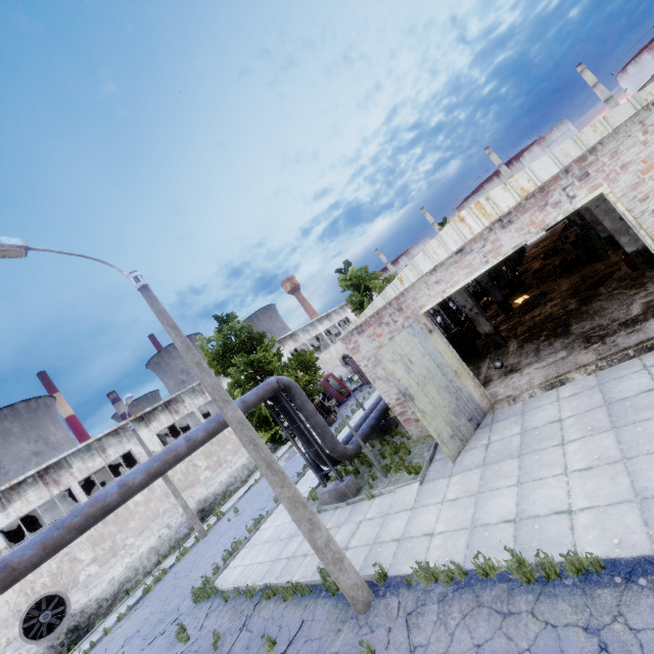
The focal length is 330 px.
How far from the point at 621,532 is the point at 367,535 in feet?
20.1

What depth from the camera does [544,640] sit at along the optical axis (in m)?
4.37

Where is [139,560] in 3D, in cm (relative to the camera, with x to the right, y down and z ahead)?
(-1271, 1582, 2216)

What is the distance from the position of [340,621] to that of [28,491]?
77.8 feet

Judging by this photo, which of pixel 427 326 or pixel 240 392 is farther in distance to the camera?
pixel 240 392

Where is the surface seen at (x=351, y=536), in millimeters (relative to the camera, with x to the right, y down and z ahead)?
(711, 6216, 9680)

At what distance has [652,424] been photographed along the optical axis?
627 centimetres

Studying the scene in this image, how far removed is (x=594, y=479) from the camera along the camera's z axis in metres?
6.04

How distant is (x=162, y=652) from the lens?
438 inches

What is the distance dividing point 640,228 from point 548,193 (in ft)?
7.11

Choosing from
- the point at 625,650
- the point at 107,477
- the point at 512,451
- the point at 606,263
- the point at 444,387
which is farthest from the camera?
the point at 107,477

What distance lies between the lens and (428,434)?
12.6 m

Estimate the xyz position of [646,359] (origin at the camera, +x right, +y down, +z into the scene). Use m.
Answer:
(7.89, 0.80, 8.08)

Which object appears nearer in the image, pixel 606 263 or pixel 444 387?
pixel 444 387

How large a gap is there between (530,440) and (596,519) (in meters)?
2.97

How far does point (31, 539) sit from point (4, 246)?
5815mm

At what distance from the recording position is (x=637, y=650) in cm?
371

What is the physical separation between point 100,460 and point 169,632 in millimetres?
15593

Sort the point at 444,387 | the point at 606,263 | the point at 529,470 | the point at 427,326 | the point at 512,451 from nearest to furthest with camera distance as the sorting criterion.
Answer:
1. the point at 529,470
2. the point at 512,451
3. the point at 444,387
4. the point at 427,326
5. the point at 606,263

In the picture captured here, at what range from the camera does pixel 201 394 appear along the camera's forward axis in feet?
102

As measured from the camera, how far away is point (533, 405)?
957cm

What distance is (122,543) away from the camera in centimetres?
2206

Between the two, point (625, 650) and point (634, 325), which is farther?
point (634, 325)
